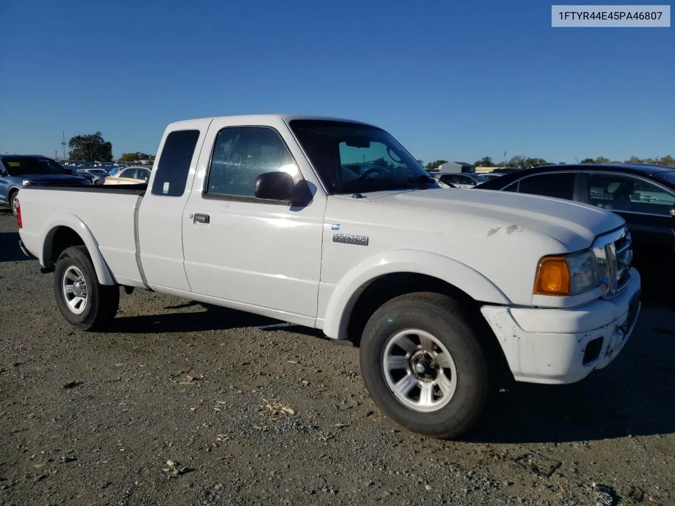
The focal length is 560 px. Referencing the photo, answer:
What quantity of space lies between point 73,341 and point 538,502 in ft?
14.1

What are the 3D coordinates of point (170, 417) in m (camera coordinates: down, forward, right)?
(1.08, 3.66, -1.10)

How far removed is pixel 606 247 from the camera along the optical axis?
3.29 metres

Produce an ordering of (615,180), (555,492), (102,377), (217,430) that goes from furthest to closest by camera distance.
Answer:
(615,180) > (102,377) > (217,430) > (555,492)

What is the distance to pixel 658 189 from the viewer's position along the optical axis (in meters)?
6.22

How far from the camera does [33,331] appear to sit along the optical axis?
5.49 m

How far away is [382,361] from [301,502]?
103 centimetres

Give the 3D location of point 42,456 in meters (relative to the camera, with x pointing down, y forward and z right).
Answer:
(1.16, 3.17, -1.67)

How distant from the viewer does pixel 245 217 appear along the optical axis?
408cm

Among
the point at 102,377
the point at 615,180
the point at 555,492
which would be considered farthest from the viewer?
the point at 615,180

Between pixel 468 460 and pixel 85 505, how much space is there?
2012 mm

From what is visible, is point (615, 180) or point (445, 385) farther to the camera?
point (615, 180)

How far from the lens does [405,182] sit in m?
4.46

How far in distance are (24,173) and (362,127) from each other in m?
15.2

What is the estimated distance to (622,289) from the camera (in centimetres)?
346

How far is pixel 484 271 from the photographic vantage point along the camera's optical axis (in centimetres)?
310

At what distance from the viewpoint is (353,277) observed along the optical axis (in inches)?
139

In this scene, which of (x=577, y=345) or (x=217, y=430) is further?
(x=217, y=430)

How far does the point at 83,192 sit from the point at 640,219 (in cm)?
592

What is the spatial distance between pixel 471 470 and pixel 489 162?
68307 mm

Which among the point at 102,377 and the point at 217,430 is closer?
the point at 217,430

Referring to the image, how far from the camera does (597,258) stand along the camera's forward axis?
10.4 feet

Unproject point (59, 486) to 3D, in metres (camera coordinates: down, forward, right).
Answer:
(1.20, 2.87, -1.43)
